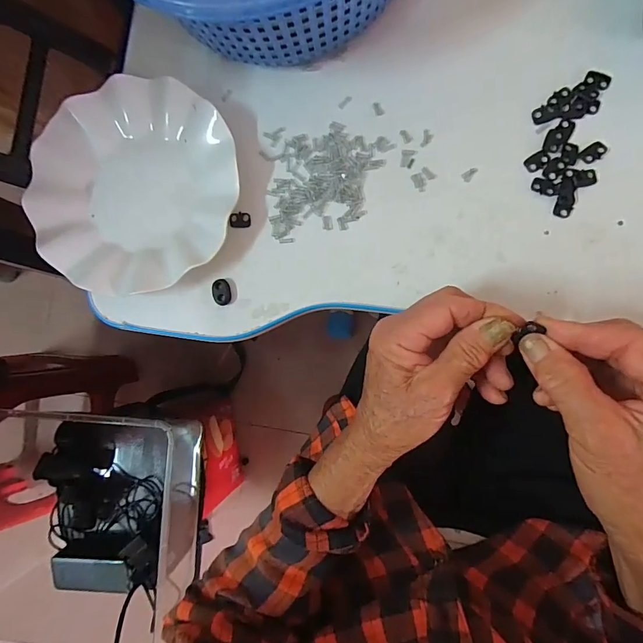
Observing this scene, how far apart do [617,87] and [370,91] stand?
0.186 metres

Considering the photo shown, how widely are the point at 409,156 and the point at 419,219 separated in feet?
0.174

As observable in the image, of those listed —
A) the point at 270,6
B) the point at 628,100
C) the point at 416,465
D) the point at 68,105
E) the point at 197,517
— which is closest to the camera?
the point at 270,6

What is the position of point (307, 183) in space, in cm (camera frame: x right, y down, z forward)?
(-1.2, -11.4, 33.4)

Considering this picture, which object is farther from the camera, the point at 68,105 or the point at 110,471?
the point at 110,471

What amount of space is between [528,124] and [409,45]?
0.118m

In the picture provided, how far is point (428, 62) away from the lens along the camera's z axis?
1.085 feet

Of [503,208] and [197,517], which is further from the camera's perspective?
[197,517]

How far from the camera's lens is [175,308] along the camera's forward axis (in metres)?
0.337

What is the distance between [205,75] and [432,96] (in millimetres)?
199

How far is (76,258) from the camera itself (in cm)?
34.5

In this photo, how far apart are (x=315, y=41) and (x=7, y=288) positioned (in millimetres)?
1434

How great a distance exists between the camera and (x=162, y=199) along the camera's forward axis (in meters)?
0.354

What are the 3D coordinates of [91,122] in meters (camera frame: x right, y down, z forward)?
(-0.202, -0.175, 0.356)

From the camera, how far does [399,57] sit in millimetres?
335

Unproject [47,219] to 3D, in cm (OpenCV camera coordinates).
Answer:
(-23.8, -8.9, 35.1)

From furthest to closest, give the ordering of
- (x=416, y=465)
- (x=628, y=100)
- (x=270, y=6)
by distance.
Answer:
1. (x=416, y=465)
2. (x=628, y=100)
3. (x=270, y=6)

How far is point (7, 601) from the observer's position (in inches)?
22.08

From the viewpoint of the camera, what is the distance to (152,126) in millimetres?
356

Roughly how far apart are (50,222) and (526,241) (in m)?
0.394

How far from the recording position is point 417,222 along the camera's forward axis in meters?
0.321

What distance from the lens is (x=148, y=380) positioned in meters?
1.001

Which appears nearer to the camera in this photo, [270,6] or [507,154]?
[270,6]
